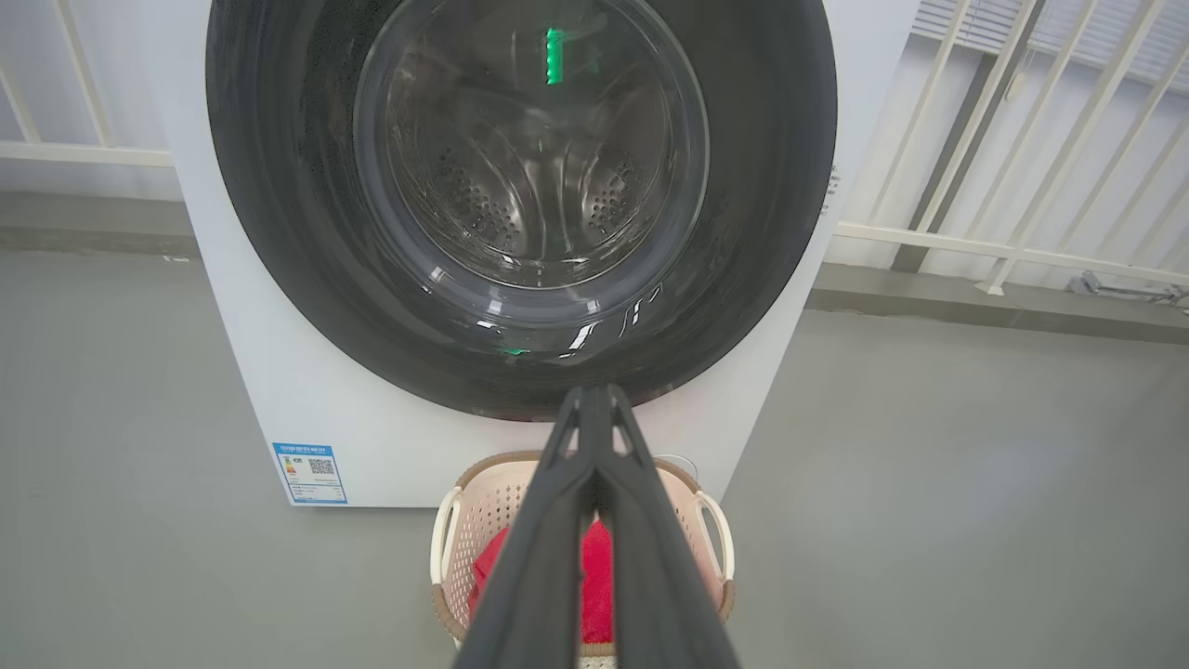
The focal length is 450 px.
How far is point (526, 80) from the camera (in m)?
0.378
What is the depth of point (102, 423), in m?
0.640
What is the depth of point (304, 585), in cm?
48.9
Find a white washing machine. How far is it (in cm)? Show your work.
Location: (505, 182)
Opposite edges: (202, 253), (823, 253)
Apparent size = 823 - 202 = 621 px
True size ≈ 57.6 cm
Depth = focal length * true size / apparent size = 450 * 57.6 / 621 = 41.7 cm
